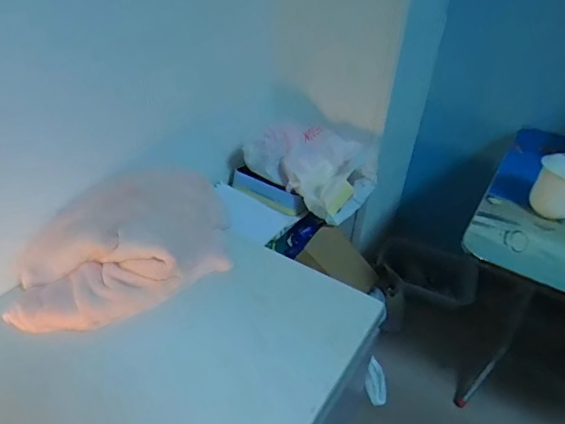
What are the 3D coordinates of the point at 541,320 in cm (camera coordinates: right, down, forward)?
(63.6, 26.6, 112.2)

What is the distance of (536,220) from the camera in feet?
2.675

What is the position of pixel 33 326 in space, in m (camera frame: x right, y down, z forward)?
(-0.345, 0.159, 0.636)

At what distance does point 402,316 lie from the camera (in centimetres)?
121.1

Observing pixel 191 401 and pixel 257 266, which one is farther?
pixel 257 266

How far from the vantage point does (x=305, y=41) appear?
3.208 ft

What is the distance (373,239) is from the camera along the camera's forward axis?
4.116ft

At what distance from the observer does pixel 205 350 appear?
2.098 ft

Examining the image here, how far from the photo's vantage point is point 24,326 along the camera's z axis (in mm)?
634

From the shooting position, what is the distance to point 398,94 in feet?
4.284

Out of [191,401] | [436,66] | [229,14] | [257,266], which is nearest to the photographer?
[191,401]

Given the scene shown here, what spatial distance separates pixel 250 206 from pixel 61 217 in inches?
16.59

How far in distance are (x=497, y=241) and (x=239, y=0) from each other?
66.4 cm

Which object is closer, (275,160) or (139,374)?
(139,374)

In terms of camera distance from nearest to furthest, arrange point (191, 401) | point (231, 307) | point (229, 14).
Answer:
point (191, 401)
point (231, 307)
point (229, 14)

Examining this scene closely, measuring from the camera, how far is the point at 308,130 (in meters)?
1.014

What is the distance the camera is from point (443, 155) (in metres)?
1.225

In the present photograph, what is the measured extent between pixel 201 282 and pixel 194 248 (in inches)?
2.42

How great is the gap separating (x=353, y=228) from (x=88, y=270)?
0.714 metres

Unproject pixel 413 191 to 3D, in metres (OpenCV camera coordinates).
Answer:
(0.384, -0.061, 1.345)

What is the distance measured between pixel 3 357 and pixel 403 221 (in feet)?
3.577

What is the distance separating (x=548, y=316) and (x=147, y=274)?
3.117 ft
